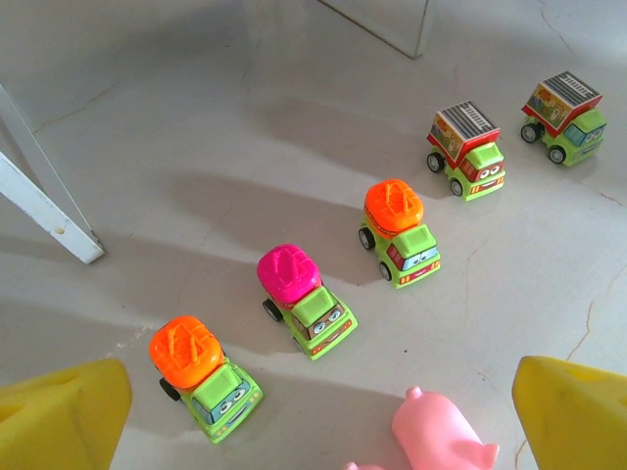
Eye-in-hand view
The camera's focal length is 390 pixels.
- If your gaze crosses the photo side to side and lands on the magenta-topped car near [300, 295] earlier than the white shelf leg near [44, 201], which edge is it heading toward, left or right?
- left
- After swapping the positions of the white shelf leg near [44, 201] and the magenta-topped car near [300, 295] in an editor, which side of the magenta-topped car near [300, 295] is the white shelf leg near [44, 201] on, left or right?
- right
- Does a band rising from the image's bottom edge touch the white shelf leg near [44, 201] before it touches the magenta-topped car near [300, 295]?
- no
